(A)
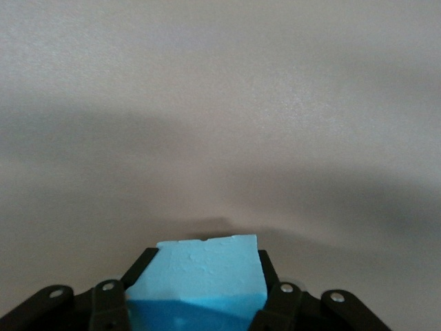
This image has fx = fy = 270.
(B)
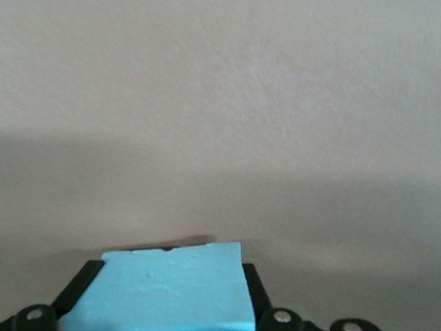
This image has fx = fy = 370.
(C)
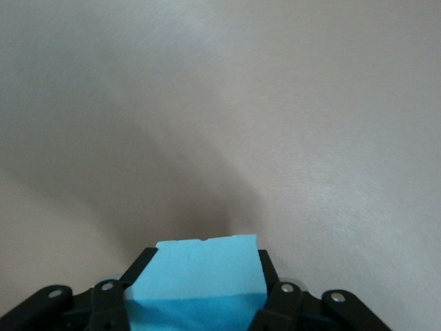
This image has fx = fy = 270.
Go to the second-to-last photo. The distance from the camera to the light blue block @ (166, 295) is 11.8 centimeters.
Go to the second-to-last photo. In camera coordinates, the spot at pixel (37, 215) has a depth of 15.8 centimeters.
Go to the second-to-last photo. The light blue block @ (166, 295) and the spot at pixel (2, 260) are 8.8 centimeters apart.
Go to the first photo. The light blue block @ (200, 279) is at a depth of 11.2 centimeters.
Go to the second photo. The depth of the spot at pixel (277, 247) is 18.3 centimeters.
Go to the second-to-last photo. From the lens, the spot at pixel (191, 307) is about 11.2 centimeters away.
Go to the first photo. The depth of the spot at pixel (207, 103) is 17.7 centimeters.
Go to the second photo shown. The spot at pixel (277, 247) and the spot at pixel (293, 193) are 2.8 centimeters apart.
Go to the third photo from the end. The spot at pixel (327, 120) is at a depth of 18.5 centimeters.
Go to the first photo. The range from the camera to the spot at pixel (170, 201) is 18.7 centimeters.
